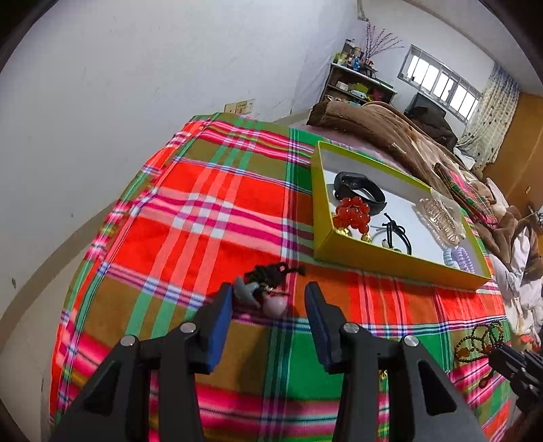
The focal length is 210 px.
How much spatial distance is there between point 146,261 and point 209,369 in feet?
0.290

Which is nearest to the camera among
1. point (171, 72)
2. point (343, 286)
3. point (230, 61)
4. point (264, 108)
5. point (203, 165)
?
point (343, 286)

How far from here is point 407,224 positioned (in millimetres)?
221

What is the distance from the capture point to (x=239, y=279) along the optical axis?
11.4 cm

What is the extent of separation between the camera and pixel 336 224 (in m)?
0.166

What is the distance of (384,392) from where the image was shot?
9.1 centimetres

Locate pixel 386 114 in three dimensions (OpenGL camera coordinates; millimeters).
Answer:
(531, 502, -776)

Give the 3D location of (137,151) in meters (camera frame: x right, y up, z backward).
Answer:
(-0.504, 0.272, -0.646)

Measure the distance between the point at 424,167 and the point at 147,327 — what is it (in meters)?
0.720

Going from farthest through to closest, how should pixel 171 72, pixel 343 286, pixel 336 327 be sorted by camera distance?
pixel 171 72 > pixel 343 286 > pixel 336 327

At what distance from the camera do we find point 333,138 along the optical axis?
0.417 meters

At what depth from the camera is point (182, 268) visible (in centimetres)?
12.3

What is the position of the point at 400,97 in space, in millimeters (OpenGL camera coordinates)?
(1500, 1466, -1794)

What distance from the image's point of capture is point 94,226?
1.955 ft

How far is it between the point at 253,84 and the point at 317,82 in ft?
3.441

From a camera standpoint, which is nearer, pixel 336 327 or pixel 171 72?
pixel 336 327

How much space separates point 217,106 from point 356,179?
0.913 m

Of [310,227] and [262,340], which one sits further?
[310,227]

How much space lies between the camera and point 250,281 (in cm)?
11.7

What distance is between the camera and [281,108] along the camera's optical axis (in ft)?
4.677

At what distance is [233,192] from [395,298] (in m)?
0.168

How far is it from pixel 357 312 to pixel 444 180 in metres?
0.748

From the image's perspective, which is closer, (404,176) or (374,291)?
(374,291)
